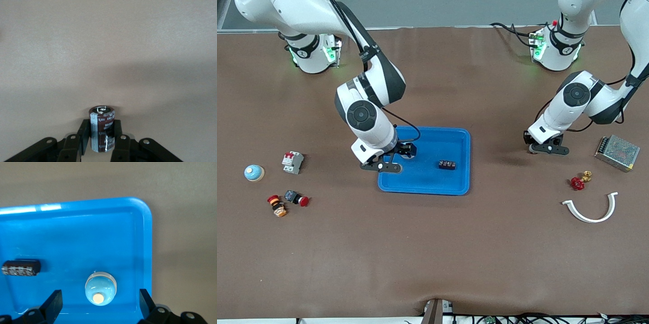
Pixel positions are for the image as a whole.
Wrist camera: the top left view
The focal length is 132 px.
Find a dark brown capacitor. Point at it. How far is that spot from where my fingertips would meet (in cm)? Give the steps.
Where the fingertips would meet: at (101, 131), depth: about 16.4 cm
Dark brown capacitor: at (101, 128), depth: about 14.3 cm
Forward = object depth - fingertip depth = 14.3 - 16.4 = -2.1 cm
Right of the fingertips: about 0.2 cm
Down from the fingertips: about -1.1 cm
Straight-line distance = sqrt(forward^2 + right^2 + down^2) = sqrt((-2.1)^2 + 0.2^2 + (-1.1)^2) = 2.4 cm
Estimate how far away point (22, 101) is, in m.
0.17
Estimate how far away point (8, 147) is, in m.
0.18
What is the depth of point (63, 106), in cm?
17.1
